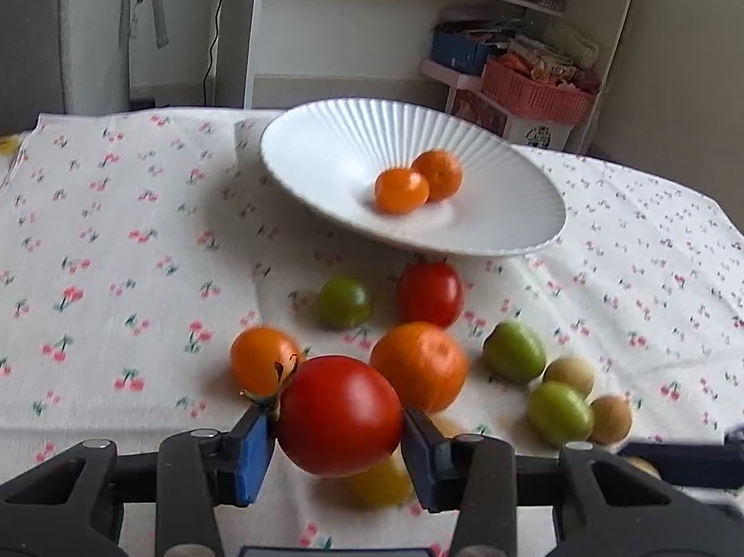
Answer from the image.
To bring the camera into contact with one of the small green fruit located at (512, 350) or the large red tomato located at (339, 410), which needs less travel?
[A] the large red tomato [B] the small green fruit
A
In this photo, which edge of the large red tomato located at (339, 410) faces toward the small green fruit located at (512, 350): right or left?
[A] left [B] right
B
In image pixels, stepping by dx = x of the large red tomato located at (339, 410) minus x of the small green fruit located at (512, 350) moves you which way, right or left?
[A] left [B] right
A
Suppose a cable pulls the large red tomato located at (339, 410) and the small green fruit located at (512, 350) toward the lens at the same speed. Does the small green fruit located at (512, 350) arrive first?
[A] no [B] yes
A
